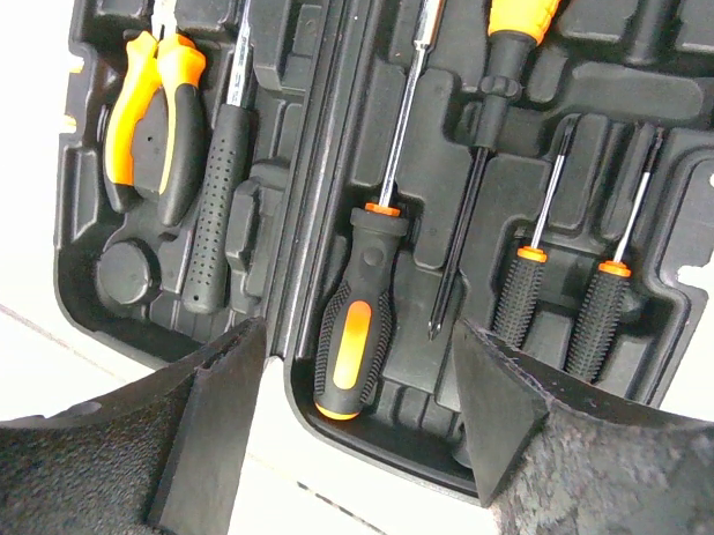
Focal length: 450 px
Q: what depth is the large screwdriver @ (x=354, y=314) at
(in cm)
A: 19.1 cm.
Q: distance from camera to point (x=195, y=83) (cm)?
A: 22.5 cm.
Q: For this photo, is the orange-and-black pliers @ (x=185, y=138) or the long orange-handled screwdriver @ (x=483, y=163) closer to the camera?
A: The long orange-handled screwdriver.
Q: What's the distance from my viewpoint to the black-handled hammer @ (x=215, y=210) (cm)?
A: 22.3 cm.
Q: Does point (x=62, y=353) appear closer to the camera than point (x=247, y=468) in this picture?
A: No.
